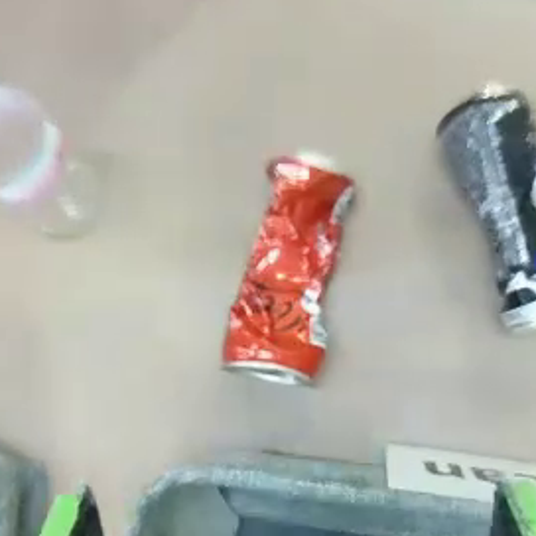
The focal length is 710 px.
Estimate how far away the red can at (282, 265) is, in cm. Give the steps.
True size ≈ 4.5 cm
Edge pixels: (248, 260), (330, 274)
Size in pixels = √((330 − 248)² + (274 − 260)²) = 83 px
Depth = focal length × true size / size in pixels = 710 × 4.5 / 83 = 38.5 cm
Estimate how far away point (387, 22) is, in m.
0.442
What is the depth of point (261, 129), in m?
0.436
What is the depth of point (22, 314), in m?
0.428
